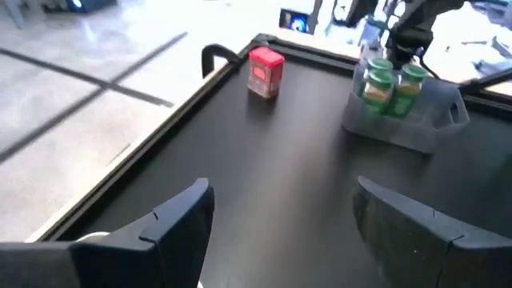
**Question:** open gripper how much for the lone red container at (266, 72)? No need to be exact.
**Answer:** 7 centimetres

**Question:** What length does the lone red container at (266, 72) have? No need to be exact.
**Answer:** 11 centimetres

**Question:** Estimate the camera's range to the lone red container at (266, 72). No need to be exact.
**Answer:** 53 centimetres

